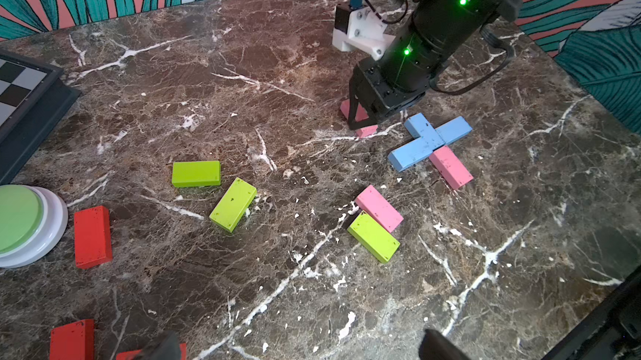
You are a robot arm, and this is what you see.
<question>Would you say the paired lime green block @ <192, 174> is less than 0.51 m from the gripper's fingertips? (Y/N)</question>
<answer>Y</answer>
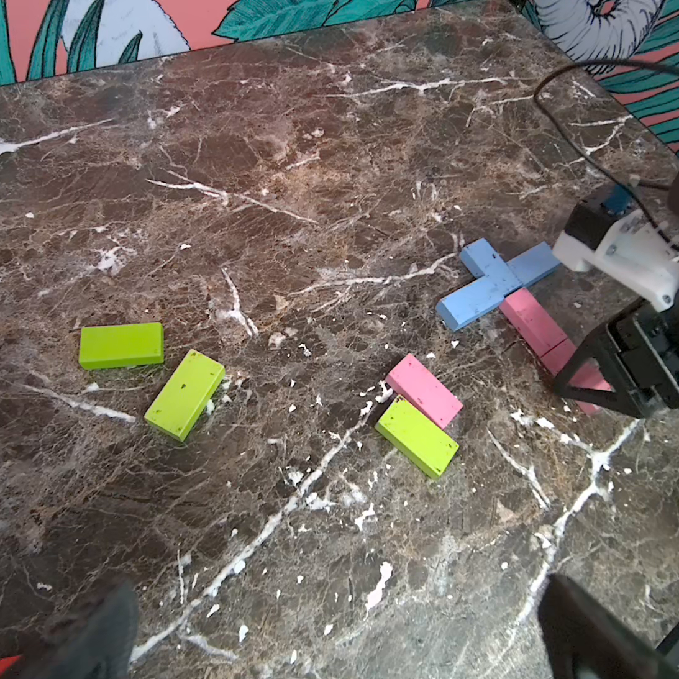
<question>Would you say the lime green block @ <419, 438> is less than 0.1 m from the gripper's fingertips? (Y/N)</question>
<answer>N</answer>
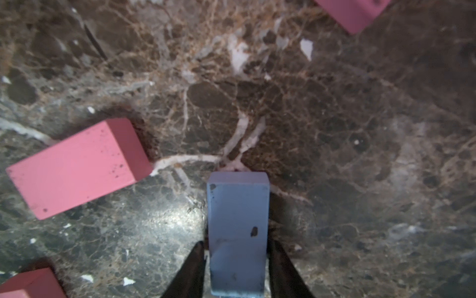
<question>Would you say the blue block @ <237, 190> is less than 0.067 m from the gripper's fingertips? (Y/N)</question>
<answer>Y</answer>
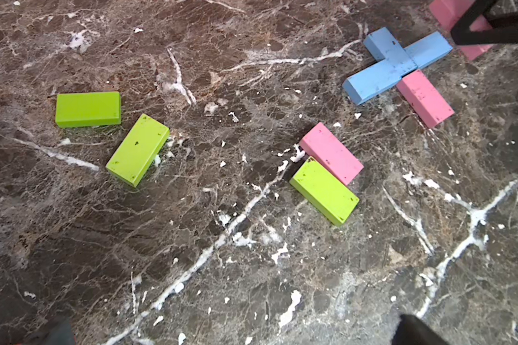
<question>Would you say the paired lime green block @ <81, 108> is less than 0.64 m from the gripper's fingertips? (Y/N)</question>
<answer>Y</answer>
